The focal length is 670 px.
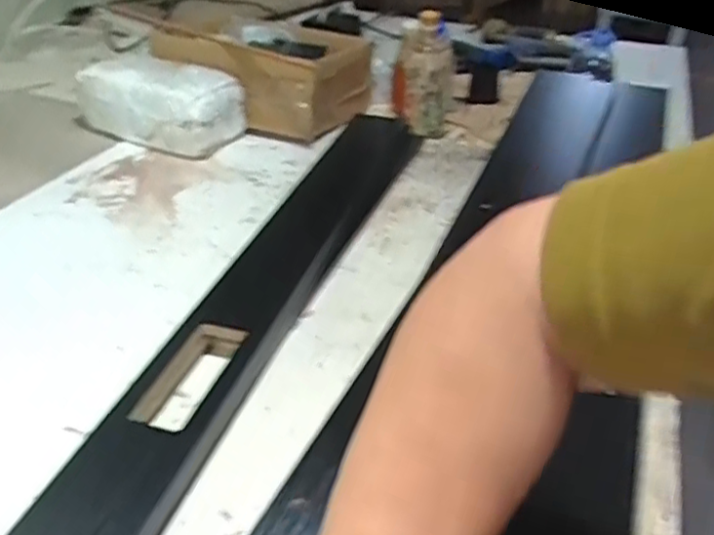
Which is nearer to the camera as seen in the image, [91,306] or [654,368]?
[654,368]

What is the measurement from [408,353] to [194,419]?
1.151ft

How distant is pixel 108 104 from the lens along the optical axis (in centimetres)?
107.7

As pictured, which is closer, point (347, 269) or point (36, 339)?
point (36, 339)

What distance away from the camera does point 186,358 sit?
2.135 feet

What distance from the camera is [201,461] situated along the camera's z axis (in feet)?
1.801

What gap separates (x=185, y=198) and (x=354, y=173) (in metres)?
0.250

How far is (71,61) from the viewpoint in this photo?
146.1 centimetres

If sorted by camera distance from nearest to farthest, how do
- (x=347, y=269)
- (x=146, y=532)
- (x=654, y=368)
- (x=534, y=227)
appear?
(x=654, y=368), (x=534, y=227), (x=146, y=532), (x=347, y=269)

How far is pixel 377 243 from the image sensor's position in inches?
34.12

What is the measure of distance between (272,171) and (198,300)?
1.130ft

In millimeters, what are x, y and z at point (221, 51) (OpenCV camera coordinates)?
(-228, -365, 1136)

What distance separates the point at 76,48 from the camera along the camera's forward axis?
1.480 metres

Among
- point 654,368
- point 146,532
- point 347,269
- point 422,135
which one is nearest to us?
point 654,368

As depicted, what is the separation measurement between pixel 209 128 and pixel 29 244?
0.320 m

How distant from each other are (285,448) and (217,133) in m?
0.621

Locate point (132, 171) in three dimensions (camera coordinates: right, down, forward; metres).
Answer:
(-0.336, -0.144, 1.007)

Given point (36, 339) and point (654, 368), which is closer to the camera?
point (654, 368)

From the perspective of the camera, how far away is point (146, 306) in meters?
0.739

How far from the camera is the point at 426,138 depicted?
112.5cm

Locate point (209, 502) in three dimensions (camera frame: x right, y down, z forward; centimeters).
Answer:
(-11.5, 18.3, 52.4)

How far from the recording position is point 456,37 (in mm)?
1372

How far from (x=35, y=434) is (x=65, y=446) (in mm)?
35
